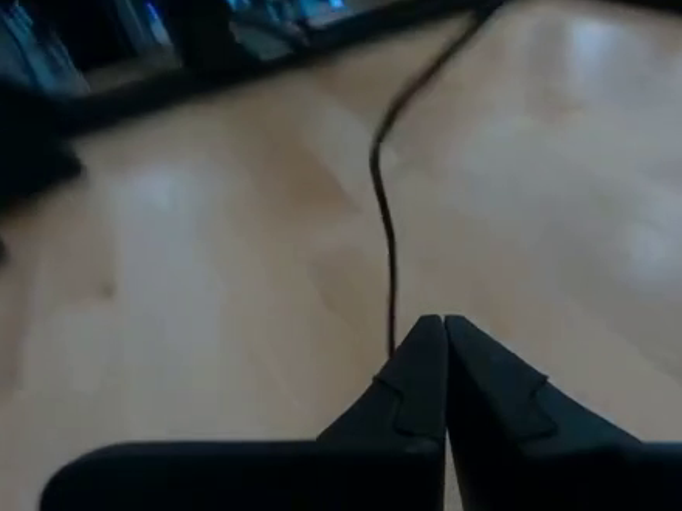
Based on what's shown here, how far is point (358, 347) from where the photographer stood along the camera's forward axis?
200 millimetres

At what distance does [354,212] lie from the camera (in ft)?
0.896

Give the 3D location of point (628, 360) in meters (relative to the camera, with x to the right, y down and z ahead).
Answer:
(0.100, 0.037, 0.166)

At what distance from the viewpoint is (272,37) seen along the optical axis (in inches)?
18.68

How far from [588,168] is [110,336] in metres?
0.251

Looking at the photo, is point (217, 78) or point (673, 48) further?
point (217, 78)

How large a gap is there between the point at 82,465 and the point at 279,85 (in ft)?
1.452

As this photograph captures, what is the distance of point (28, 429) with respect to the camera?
20.8 cm

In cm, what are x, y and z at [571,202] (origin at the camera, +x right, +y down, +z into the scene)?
(11.4, -2.7, 23.9)

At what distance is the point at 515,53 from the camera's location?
40.0 cm

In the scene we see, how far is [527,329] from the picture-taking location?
0.613ft

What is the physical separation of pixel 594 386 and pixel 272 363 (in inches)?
4.73

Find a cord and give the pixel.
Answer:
[383, 202]

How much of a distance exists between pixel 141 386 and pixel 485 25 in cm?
43.3

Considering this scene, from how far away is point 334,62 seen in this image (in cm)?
46.6

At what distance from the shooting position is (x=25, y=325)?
0.850ft

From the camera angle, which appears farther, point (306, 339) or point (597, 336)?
point (306, 339)

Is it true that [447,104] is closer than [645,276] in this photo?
No
